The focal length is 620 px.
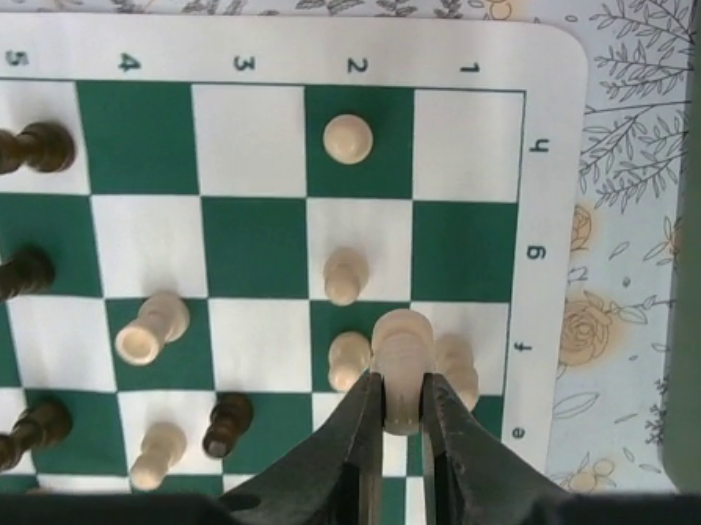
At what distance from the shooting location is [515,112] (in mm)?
209

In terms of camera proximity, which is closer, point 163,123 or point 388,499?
point 163,123

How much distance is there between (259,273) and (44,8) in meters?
0.11

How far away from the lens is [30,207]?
22.6 centimetres

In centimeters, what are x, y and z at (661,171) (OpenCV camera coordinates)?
(11.0, -3.2, 21.1)

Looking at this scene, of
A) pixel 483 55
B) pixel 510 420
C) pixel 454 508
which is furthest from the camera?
pixel 510 420

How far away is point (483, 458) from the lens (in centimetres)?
8.9

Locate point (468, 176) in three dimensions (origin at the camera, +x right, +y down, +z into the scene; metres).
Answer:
(0.041, -0.030, 0.214)

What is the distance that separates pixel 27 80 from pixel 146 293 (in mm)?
79

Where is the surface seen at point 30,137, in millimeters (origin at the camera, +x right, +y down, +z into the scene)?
(-100, -39, 205)

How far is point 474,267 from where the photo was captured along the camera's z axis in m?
0.22

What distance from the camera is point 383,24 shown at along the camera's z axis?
20.6cm

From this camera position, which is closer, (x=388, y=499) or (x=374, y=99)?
(x=374, y=99)

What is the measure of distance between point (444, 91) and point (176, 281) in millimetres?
116

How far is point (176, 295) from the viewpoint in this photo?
0.755ft

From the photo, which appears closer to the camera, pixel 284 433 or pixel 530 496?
pixel 530 496

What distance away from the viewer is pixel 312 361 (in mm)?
233

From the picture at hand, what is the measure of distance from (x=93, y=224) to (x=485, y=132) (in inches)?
5.54

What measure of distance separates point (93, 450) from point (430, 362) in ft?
0.53

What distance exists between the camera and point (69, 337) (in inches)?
9.30

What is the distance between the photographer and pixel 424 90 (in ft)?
0.69

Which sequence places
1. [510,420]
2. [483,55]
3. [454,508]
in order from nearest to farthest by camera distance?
1. [454,508]
2. [483,55]
3. [510,420]

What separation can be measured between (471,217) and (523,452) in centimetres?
9.8
